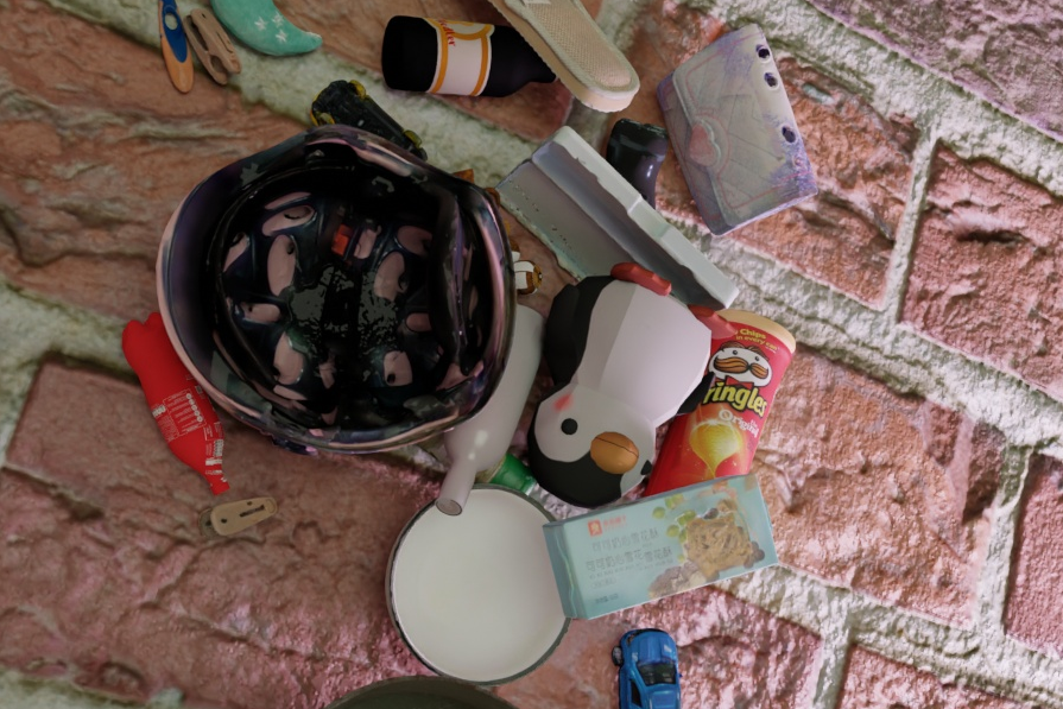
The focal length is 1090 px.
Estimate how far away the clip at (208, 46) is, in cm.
85.9
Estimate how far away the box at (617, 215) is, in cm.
90.9
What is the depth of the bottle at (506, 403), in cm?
85.3
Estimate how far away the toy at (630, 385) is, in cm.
89.2
